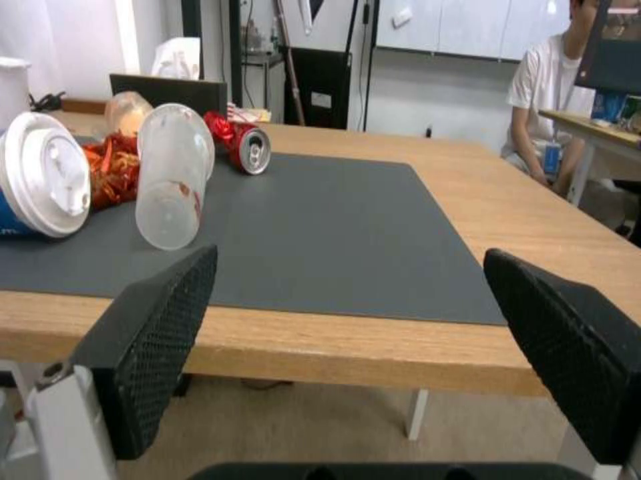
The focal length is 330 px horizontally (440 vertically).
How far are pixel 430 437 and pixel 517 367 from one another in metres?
0.978

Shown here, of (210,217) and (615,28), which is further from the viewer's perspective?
(615,28)

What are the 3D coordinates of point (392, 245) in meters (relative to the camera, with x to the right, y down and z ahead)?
(0.075, 0.003, 0.347)

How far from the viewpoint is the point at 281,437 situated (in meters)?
1.033

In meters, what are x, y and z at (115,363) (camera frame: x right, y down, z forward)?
(-0.043, 0.019, 0.068)

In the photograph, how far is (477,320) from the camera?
0.837ft

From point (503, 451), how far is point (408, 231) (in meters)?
0.974

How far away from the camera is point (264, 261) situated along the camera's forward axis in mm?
307

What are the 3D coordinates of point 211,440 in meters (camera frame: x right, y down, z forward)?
(-0.342, 0.466, 1.005)

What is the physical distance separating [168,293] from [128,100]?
56.4cm

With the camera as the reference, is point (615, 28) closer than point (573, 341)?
No

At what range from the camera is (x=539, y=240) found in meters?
0.375

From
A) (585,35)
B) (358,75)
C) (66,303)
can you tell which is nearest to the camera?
(66,303)

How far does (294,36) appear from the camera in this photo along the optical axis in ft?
8.316

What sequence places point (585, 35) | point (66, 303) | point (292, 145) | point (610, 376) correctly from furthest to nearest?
1. point (585, 35)
2. point (292, 145)
3. point (66, 303)
4. point (610, 376)

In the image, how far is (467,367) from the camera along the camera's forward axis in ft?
0.721

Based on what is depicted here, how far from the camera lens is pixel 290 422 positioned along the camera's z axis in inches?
42.44

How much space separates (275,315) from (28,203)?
229mm

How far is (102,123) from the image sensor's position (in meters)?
0.718

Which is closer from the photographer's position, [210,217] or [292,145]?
[210,217]

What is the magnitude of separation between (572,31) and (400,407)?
5.150ft

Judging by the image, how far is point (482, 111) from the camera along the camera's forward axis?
9.350 ft

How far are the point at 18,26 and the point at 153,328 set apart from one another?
101.0 cm
